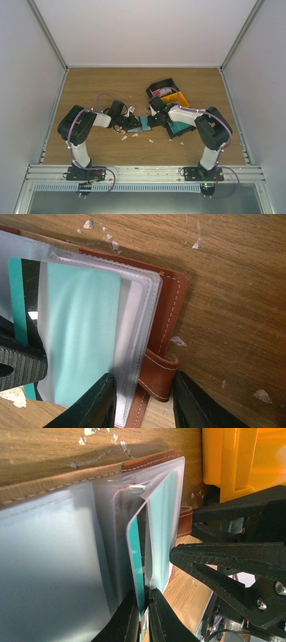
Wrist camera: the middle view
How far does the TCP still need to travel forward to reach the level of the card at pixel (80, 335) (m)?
0.006 m
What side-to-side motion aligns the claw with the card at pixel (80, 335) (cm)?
Left by 3.3 cm
